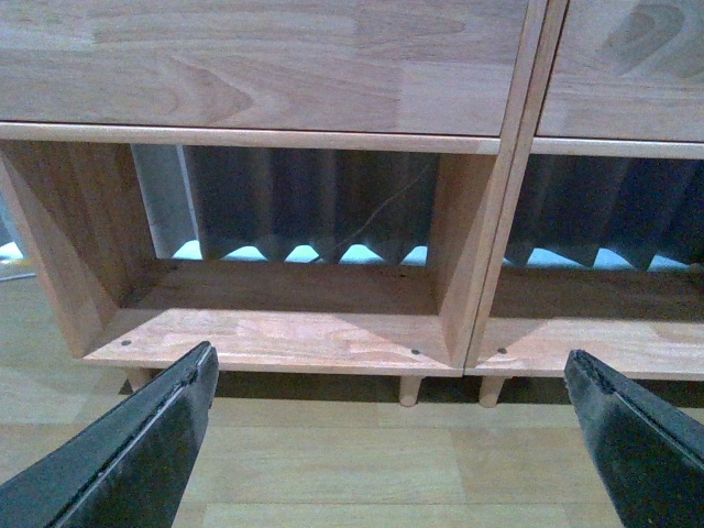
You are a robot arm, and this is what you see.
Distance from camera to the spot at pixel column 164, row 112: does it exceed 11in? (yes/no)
yes
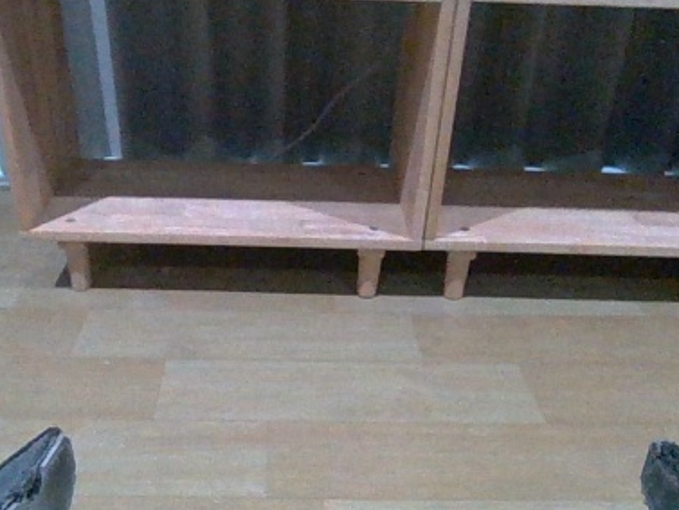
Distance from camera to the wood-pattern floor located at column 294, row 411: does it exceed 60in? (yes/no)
no
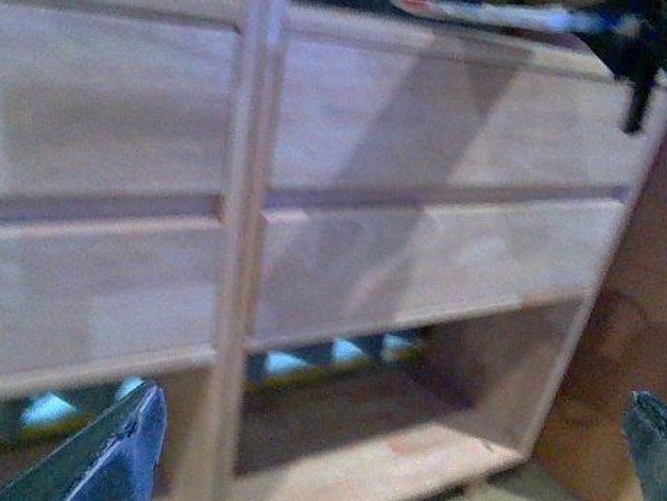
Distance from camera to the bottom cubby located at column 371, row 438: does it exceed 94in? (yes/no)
no
